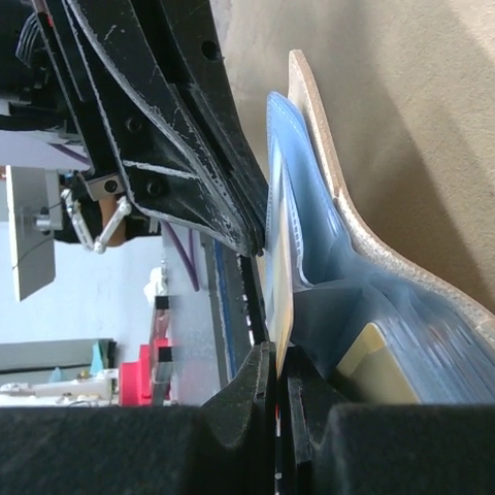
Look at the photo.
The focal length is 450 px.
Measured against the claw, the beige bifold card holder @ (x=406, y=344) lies right.
